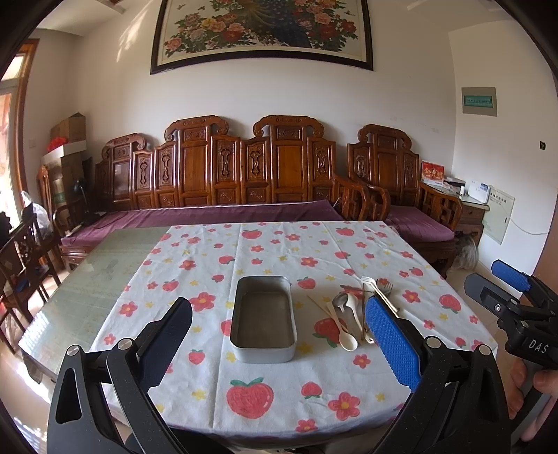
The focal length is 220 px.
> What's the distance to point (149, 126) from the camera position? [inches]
53.1 inches
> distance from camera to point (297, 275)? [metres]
0.604 metres
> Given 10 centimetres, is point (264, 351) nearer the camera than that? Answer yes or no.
no
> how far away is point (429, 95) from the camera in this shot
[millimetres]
1292 millimetres
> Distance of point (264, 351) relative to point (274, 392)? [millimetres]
79 millimetres
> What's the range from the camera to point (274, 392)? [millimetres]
300 millimetres
